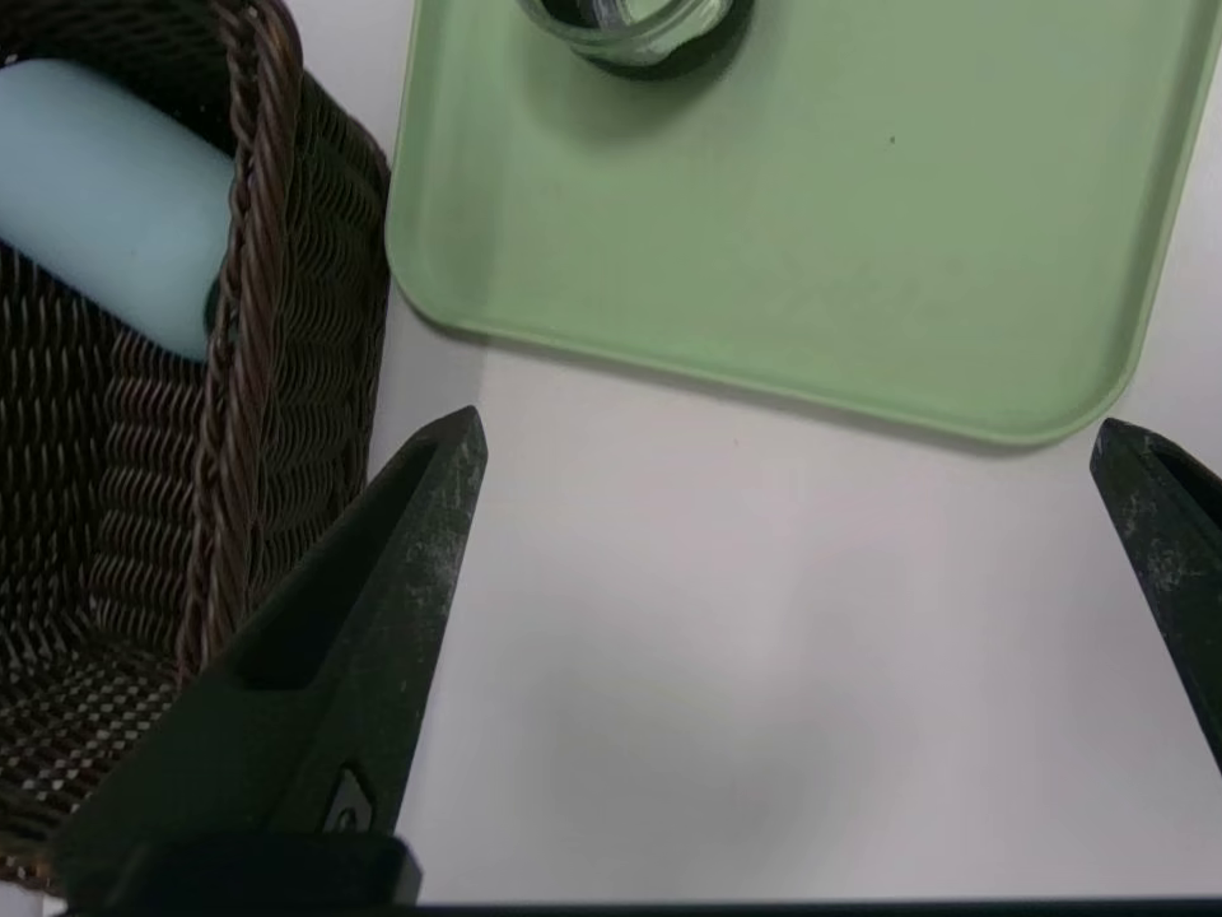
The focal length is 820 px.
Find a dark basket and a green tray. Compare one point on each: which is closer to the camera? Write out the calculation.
Dark basket: at (140, 475), depth ≈ 35.9 cm
Green tray: at (848, 227), depth ≈ 27.2 cm
Depths: 27.2 < 35.9
Closer: green tray
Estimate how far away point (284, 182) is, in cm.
22.4
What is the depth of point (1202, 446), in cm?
24.7
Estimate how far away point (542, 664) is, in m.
0.323
